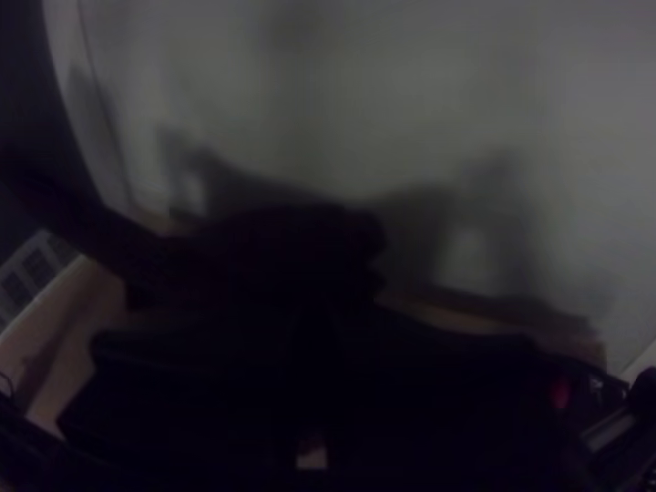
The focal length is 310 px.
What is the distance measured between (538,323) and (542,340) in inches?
7.70

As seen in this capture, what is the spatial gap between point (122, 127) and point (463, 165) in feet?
3.549

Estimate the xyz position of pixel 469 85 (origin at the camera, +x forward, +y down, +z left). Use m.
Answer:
(0.380, -0.228, -0.211)

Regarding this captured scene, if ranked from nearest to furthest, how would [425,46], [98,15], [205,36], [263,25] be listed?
[425,46] < [263,25] < [205,36] < [98,15]

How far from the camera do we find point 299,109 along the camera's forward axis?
1.786ft

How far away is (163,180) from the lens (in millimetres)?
947

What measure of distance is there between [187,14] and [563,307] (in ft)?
3.430

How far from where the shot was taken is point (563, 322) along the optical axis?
557mm

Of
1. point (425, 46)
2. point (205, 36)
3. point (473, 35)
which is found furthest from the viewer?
point (205, 36)

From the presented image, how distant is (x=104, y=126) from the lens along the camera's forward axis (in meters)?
0.956

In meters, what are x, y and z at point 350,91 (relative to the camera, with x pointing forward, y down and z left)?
(0.475, -0.255, -0.039)

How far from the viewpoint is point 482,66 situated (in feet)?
1.153

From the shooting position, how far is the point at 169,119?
0.736 m

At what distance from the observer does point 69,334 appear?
0.495 metres

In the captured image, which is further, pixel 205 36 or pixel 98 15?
pixel 98 15

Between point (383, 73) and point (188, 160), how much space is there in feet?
2.020

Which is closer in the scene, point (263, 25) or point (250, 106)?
point (263, 25)

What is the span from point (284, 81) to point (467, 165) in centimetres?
35.9

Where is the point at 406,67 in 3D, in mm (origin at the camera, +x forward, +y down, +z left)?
(407, -265, -123)

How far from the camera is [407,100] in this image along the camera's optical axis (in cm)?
44.3

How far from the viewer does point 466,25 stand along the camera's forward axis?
1.056 ft

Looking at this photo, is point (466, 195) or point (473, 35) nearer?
point (473, 35)

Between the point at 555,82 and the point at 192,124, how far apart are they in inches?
30.91
